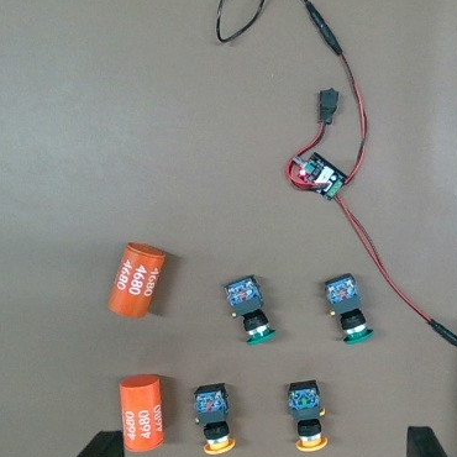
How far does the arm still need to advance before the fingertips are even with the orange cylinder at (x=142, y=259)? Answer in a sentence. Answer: The gripper's remaining advance to be level with the orange cylinder at (x=142, y=259) is 38.3 cm.
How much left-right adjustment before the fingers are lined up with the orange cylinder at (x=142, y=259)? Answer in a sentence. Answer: Laterally, the orange cylinder at (x=142, y=259) lies away from the gripper tips by 16.8 cm to the left.
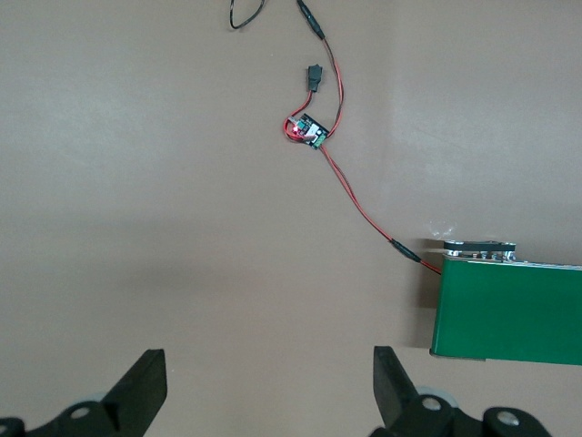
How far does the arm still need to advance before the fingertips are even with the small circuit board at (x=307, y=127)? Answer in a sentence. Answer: The gripper's remaining advance to be level with the small circuit board at (x=307, y=127) is 39.7 cm.
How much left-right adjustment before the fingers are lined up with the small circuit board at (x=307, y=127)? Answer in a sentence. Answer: Laterally, the small circuit board at (x=307, y=127) lies away from the gripper tips by 3.1 cm to the right.
